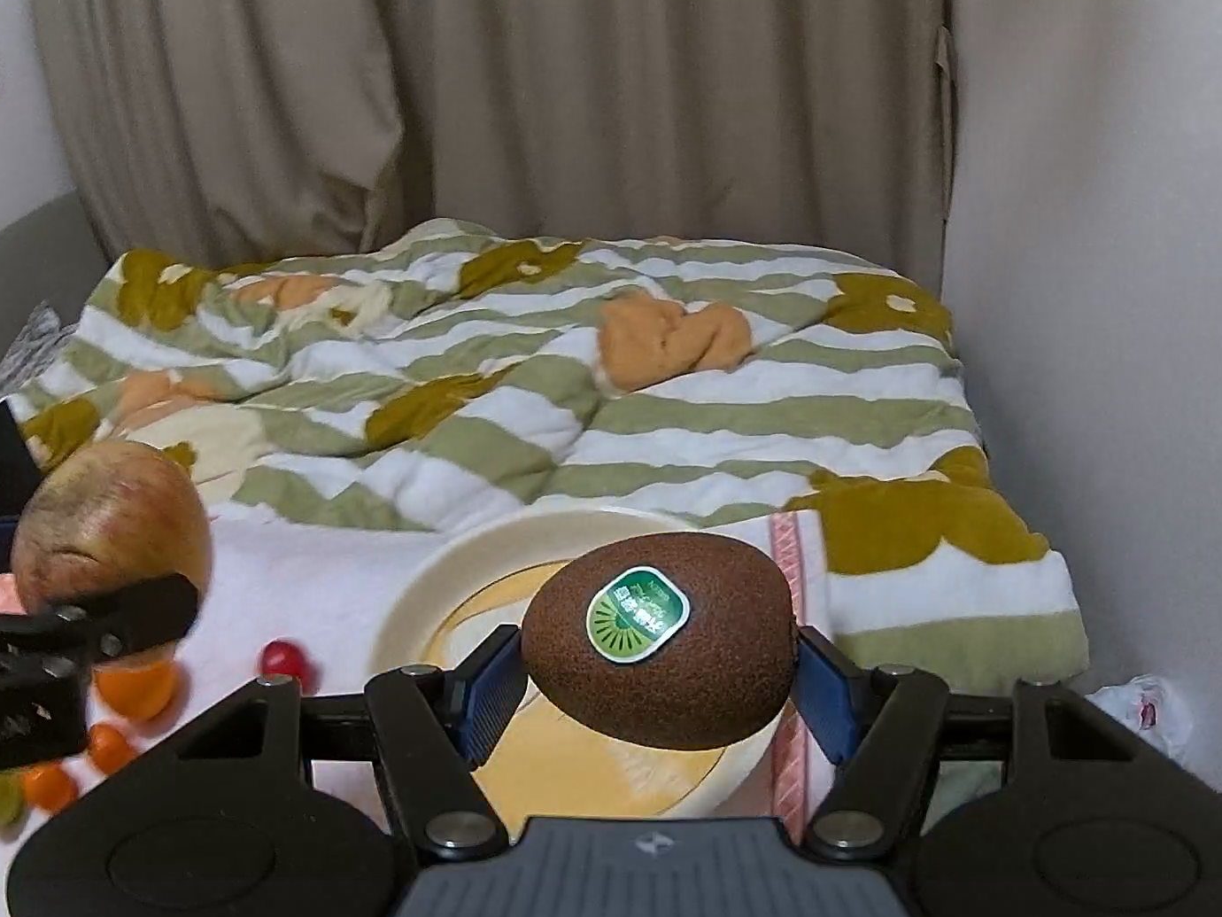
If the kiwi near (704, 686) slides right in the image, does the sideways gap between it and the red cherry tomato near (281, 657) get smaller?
no
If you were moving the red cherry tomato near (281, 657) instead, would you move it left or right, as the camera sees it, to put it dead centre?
right
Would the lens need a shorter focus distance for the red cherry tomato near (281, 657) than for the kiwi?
no
